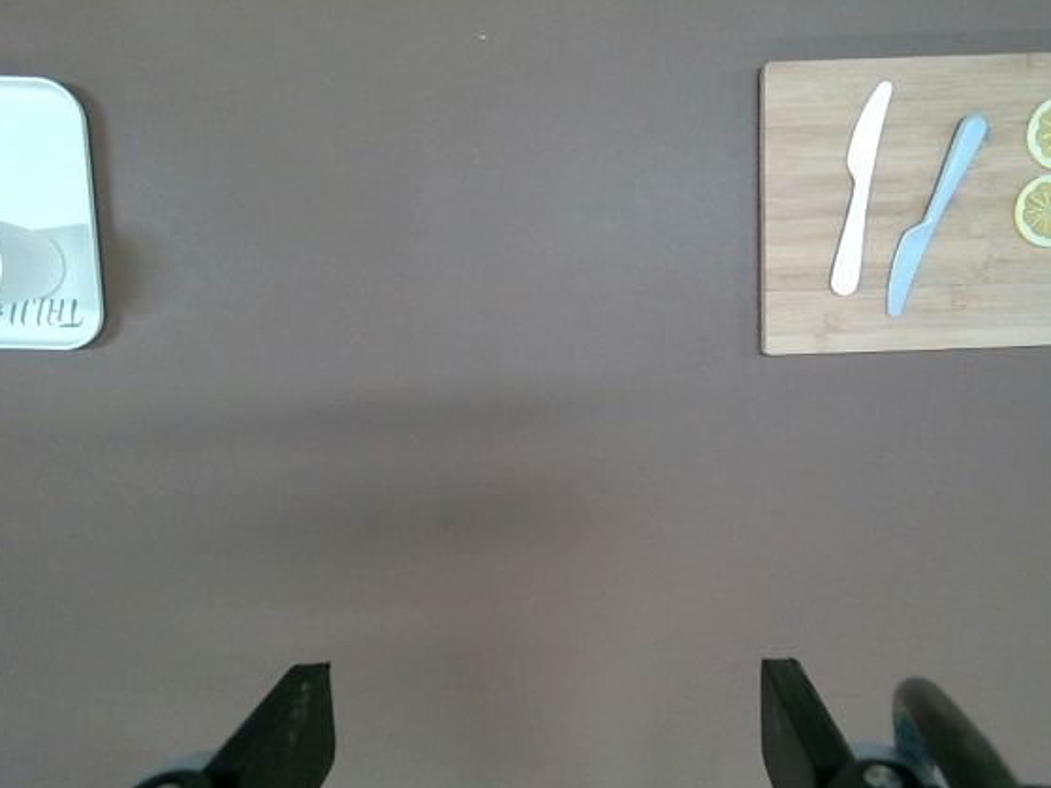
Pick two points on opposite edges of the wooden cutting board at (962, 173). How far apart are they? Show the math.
True size ≈ 23.9 cm
Endpoints: (958, 58), (968, 347)
Size in the image = √((968 - 958)² + (347 - 58)²) = 289 px
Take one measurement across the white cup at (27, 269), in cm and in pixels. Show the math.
True size ≈ 5.8 cm
Endpoints: (27, 230), (27, 299)
Size in the image = 299 - 230 = 69 px
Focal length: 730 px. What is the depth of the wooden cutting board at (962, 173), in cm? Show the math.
Distance = focal length × true size / size in the image = 730 × 23.9 / 289 = 60.4 cm
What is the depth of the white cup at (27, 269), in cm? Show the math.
Distance = focal length × true size / size in the image = 730 × 5.8 / 69 = 61.4 cm
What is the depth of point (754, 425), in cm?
64.7
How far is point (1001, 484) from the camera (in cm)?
65.9
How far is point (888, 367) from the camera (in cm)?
64.0
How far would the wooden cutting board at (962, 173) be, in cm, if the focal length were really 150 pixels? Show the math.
Distance = focal length × true size / size in the image = 150 × 23.9 / 289 = 12.4 cm
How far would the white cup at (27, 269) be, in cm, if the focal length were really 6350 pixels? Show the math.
Distance = focal length × true size / size in the image = 6350 × 5.8 / 69 = 533.8 cm
